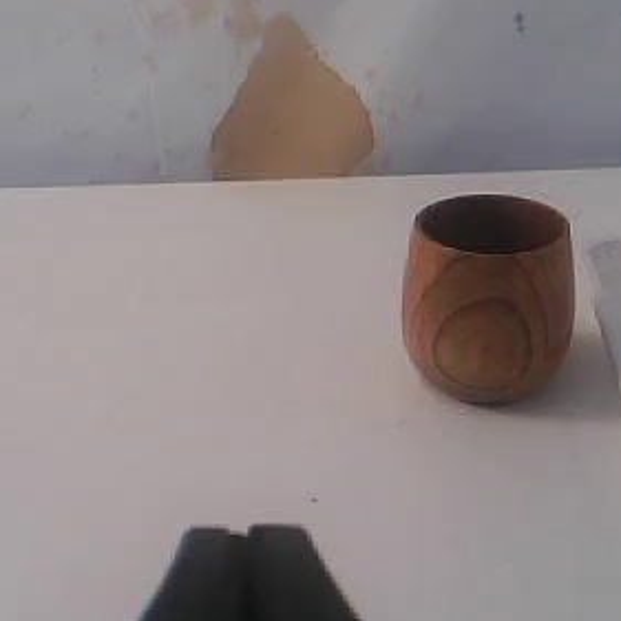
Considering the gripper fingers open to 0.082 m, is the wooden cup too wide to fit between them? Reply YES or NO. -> NO
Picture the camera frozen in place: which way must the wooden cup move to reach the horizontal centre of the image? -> left
